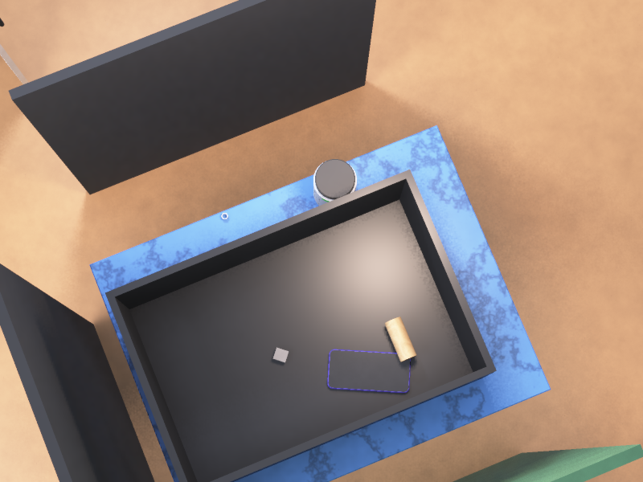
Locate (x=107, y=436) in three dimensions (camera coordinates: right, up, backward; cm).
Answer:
(-45.2, -41.3, -313.4)

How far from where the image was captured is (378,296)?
2907mm

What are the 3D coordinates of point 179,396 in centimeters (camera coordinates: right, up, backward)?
(-27.5, -30.1, -287.5)

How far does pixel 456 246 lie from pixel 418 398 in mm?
390

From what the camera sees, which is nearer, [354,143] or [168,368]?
[168,368]

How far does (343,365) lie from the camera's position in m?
2.878

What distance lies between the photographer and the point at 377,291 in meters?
2.908

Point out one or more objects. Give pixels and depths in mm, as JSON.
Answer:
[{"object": "jar", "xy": [333, 181], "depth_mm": 2800}, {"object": "phone", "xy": [368, 371], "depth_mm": 2876}]

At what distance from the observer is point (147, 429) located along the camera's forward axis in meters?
3.711

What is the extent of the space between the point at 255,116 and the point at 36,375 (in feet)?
4.337

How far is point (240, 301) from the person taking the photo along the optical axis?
2.904 meters

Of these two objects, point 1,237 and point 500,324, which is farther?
point 1,237

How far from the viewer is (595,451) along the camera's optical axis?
2.628 metres

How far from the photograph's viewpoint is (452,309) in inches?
110.61

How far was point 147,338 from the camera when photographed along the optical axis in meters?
2.892

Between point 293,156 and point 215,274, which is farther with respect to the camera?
point 293,156

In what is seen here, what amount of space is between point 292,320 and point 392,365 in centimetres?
21.4

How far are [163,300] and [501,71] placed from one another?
1349 mm
